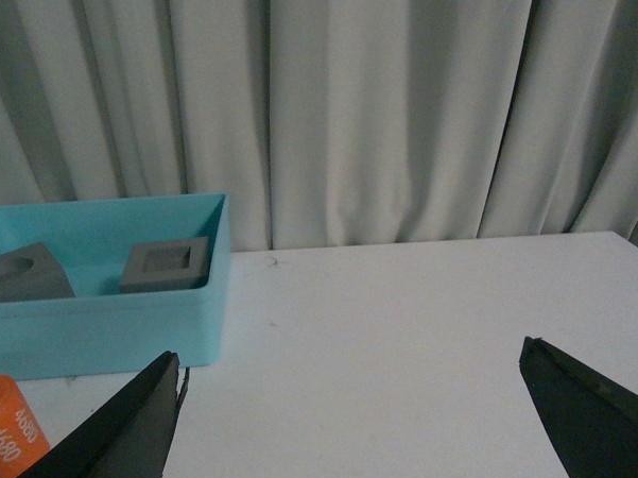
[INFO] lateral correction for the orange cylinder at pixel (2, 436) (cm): left by 23
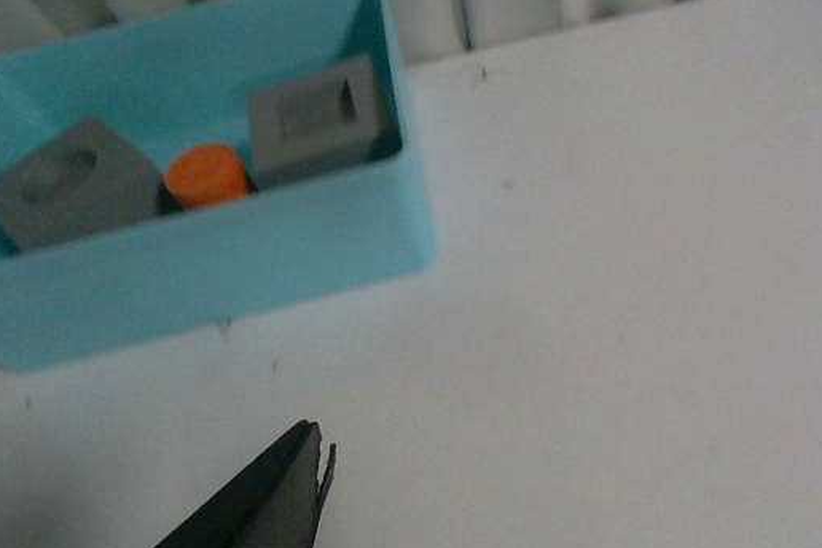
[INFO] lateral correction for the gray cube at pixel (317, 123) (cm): left by 13
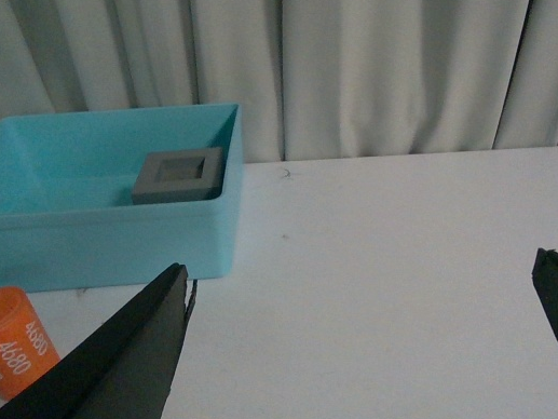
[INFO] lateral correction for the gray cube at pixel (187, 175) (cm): left by 14
